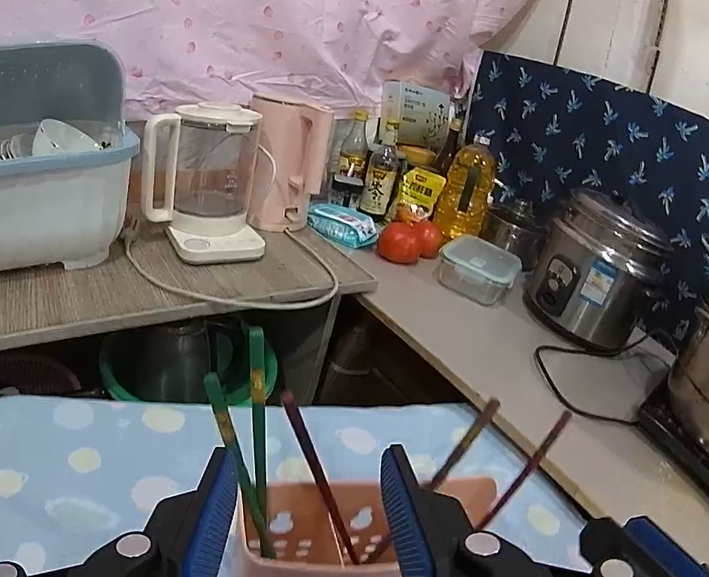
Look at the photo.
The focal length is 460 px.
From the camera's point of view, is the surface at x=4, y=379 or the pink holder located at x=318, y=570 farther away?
surface at x=4, y=379
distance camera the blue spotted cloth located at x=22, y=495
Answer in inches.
12.5
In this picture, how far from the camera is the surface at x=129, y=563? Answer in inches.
2.5
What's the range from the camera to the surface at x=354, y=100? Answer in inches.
42.1
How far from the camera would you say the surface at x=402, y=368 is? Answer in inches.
34.6
